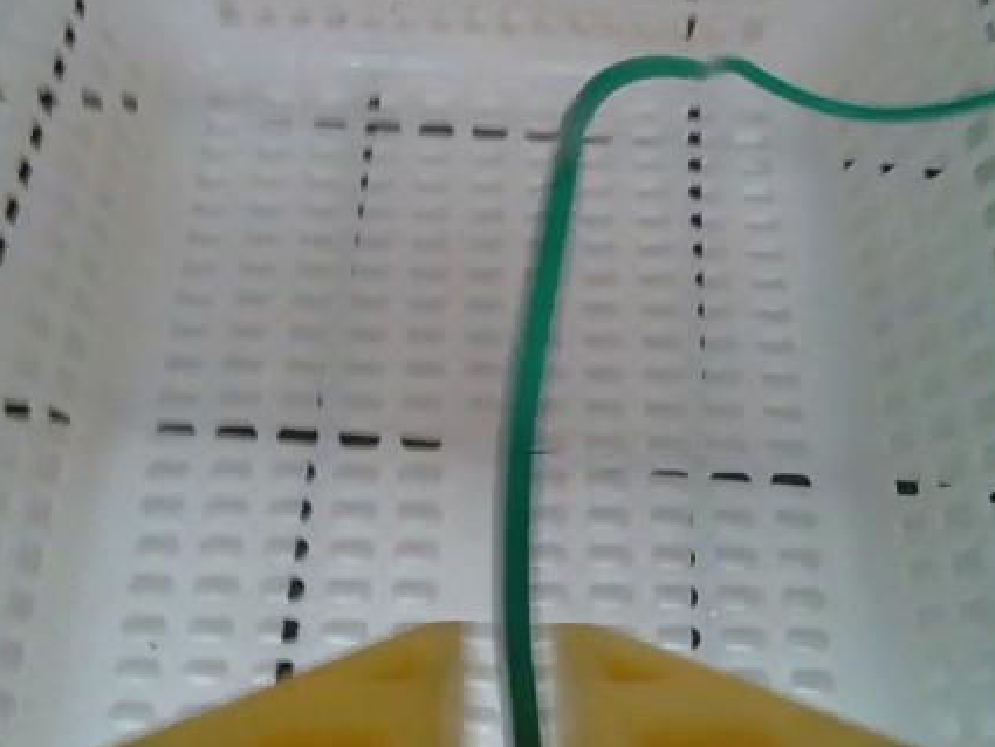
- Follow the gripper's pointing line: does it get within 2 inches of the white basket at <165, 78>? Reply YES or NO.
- NO
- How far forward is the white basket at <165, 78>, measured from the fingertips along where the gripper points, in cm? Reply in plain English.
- Ignoring sideways offset, the white basket at <165, 78> is ahead of the fingertips along the tool axis by 20.1 centimeters.
